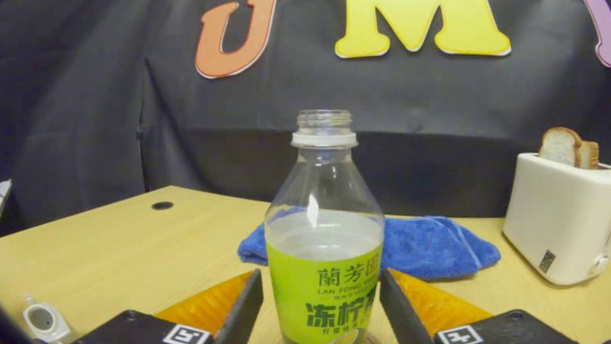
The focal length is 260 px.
[request] What depth would a depth sensor at the camera report for the spot at pixel x=132, y=244? Answer in a sentence.
[reply] From the look of it, the spot at pixel x=132, y=244 is 36 cm from the camera.
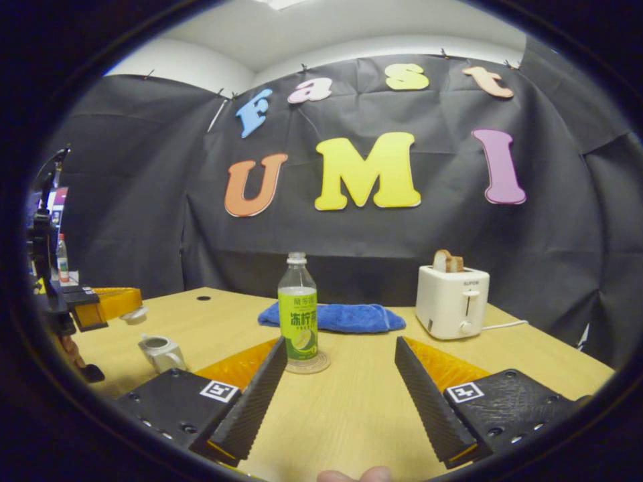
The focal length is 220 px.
[request] What depth would a depth sensor at the camera report for the spot at pixel x=238, y=359? Answer in a sentence.
[reply] From the look of it, the spot at pixel x=238, y=359 is 10 cm from the camera.
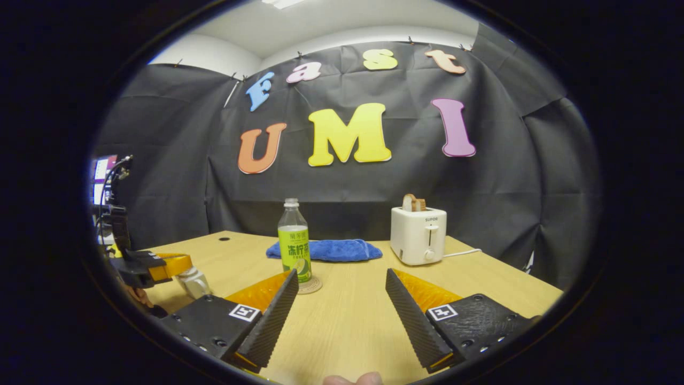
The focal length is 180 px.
[request] What depth would a depth sensor at the camera report for the bottle @ x=294, y=249? Answer in a sentence.
[reply] From the look of it, the bottle @ x=294, y=249 is 31 cm from the camera.
